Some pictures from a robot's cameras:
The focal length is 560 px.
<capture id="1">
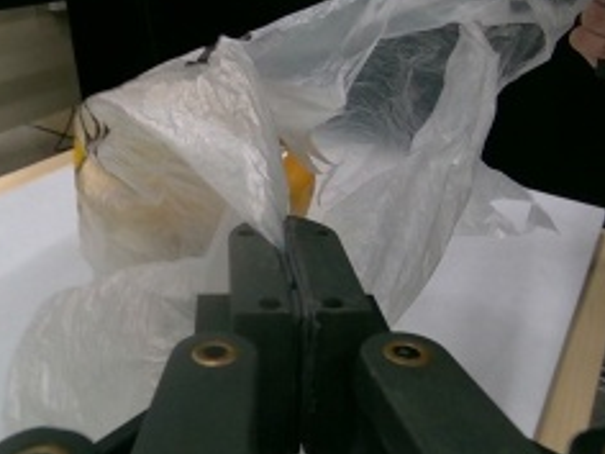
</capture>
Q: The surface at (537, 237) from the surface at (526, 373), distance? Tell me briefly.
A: They're about 19.0 centimeters apart.
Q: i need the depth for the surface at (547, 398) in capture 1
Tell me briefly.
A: That's 38.2 centimeters.
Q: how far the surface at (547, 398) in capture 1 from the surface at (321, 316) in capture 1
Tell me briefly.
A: Best guess: 35.3 centimeters.
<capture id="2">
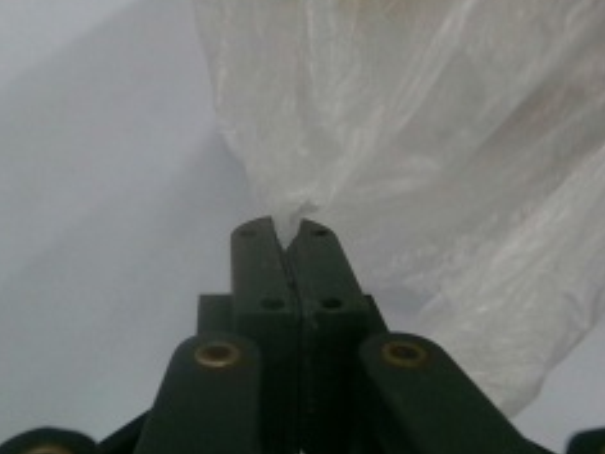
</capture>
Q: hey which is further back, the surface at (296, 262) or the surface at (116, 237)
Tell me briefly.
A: The surface at (116, 237), I'd say.
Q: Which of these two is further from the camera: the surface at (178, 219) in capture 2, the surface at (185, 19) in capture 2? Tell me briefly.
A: the surface at (185, 19) in capture 2
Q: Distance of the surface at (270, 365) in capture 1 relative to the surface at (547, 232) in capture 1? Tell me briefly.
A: Around 53.3 centimeters.
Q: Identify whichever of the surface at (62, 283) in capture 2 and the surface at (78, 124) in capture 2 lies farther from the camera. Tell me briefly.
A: I think the surface at (78, 124) in capture 2.
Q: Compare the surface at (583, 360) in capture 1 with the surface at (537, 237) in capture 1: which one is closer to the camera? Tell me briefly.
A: The nearer one is the surface at (583, 360) in capture 1.
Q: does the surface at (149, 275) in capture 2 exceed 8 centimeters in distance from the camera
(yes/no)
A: yes
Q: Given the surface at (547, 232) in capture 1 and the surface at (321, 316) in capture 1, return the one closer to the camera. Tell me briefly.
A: The nearer one is the surface at (321, 316) in capture 1.
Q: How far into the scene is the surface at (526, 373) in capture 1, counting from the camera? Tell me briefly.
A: That's 39.5 centimeters.
